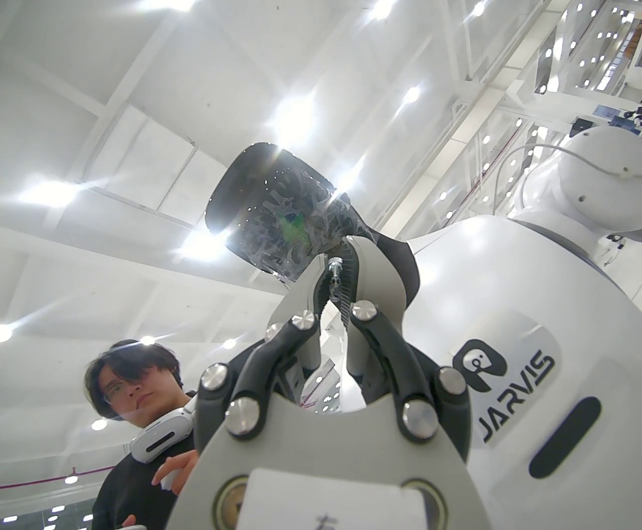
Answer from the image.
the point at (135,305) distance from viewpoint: 277 centimetres
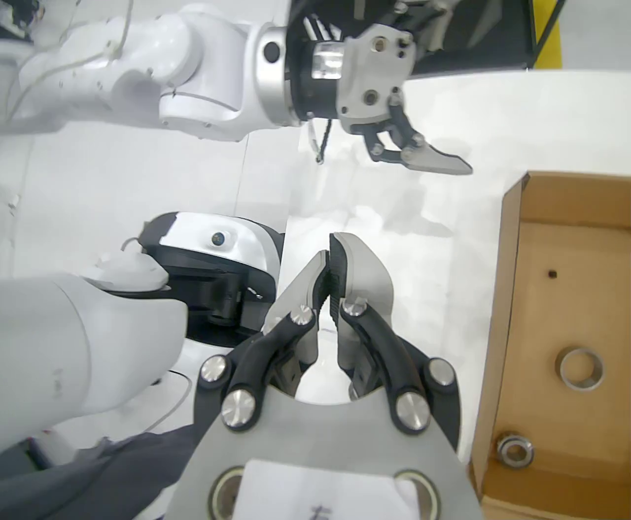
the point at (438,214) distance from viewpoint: 30 centimetres
